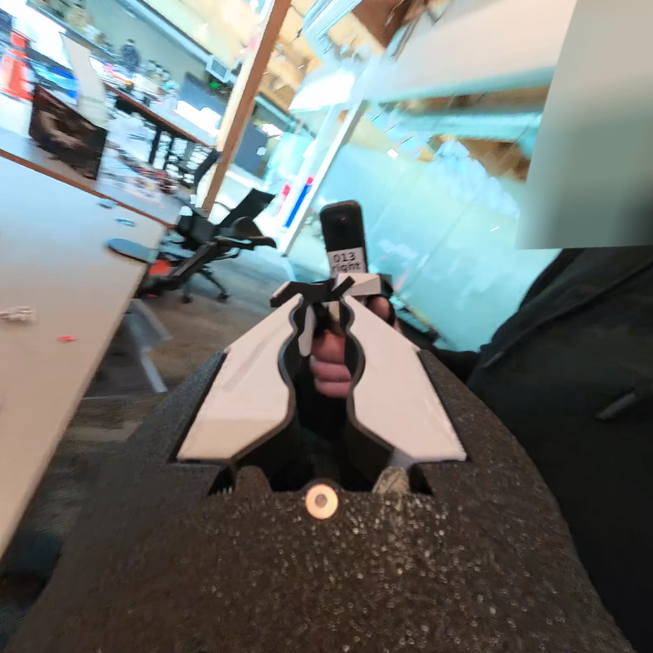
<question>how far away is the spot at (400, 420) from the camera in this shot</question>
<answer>7.1 centimeters</answer>
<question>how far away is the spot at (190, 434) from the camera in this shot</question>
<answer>6.8 centimeters</answer>
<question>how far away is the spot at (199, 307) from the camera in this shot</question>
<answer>218.9 centimeters</answer>
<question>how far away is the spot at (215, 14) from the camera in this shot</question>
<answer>422.4 centimeters</answer>
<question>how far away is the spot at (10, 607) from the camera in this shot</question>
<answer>70.3 centimeters</answer>
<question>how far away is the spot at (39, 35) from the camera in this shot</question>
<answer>372.3 centimeters</answer>
